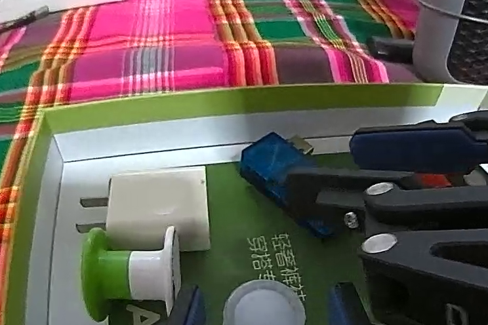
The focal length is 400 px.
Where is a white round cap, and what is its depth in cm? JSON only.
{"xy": [264, 322], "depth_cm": 12.6}
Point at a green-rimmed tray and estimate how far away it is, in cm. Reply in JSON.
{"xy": [232, 102], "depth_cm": 17.9}
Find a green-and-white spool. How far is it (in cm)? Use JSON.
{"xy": [127, 272], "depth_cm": 12.5}
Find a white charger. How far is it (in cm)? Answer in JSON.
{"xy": [160, 207], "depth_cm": 14.8}
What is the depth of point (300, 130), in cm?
20.1
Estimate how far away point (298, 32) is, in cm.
29.1
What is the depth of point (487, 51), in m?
0.22
